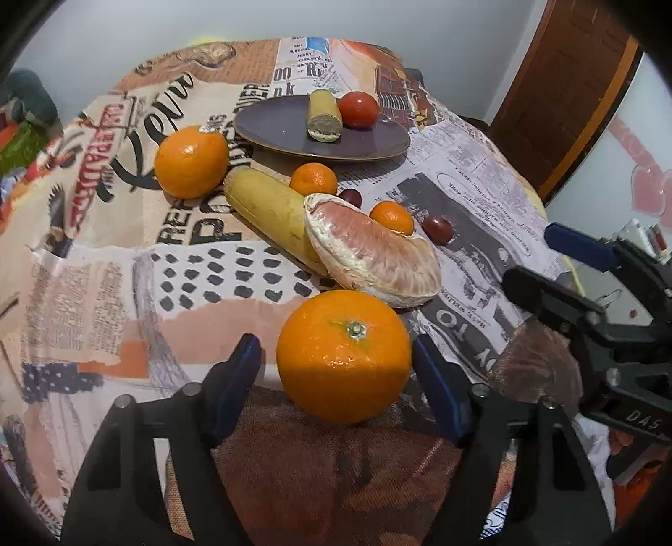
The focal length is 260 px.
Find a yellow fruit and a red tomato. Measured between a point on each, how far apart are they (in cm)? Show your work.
Yellow fruit: pixel (269, 214), depth: about 15.3 cm
Red tomato: pixel (358, 110), depth: about 25.4 cm
Offset in the image plane: about 16.3 cm
Depth offset = 25.4 - 15.3 = 10.1 cm
Total distance = sqrt(offset in the image plane^2 + depth offset^2) = sqrt(16.3^2 + 10.1^2) = 19.2 cm
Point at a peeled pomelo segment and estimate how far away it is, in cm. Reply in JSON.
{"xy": [374, 256], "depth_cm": 12.6}
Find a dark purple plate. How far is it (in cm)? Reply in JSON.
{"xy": [273, 126], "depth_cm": 24.7}
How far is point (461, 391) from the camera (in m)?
0.072
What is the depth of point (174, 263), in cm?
15.2
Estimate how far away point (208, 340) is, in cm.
12.9
